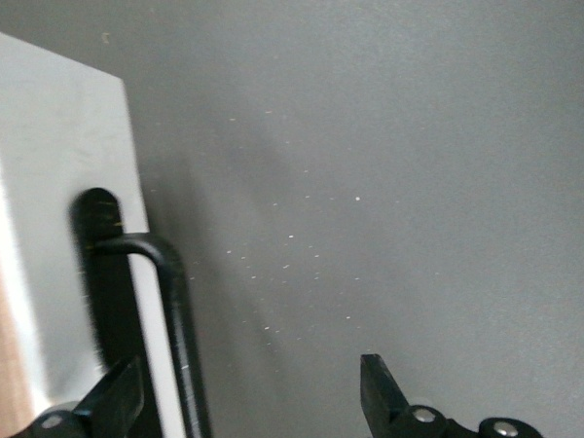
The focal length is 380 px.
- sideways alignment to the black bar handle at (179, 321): left 31 millimetres
